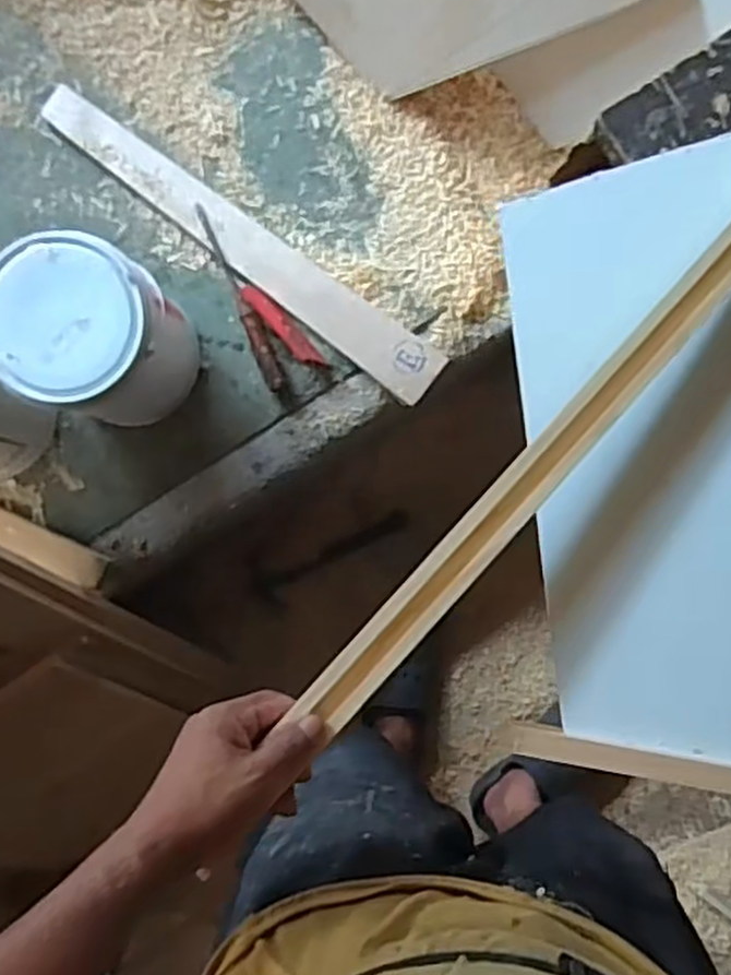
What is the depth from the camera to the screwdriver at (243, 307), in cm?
101.6
